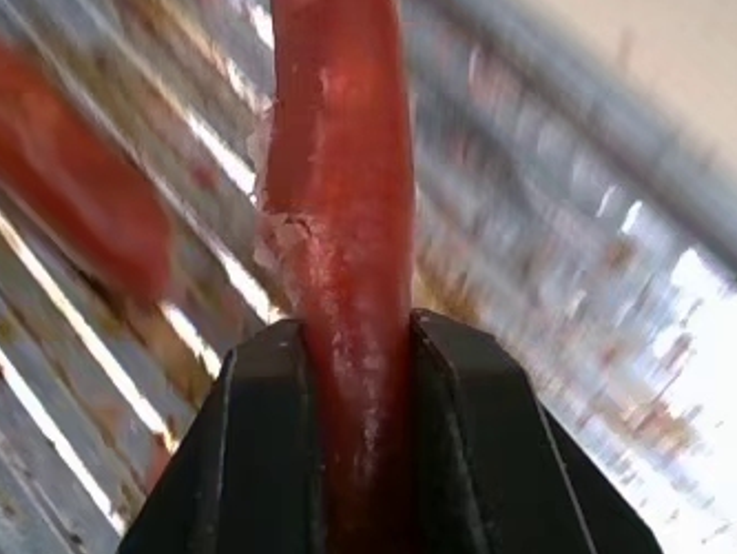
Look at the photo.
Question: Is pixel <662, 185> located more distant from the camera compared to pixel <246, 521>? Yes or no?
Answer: Yes.

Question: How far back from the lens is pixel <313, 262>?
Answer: 9cm.

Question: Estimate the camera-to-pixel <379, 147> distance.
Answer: 10cm.

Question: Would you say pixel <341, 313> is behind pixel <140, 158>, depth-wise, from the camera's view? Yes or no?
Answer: No.

